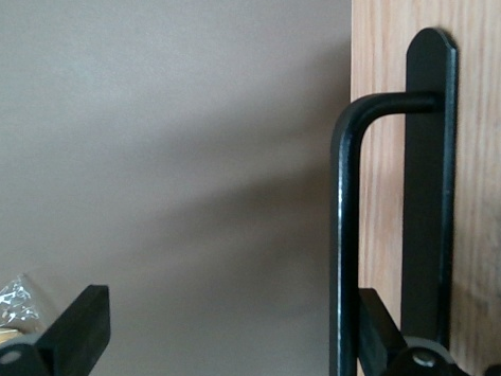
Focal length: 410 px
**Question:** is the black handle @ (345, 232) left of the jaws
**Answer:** no

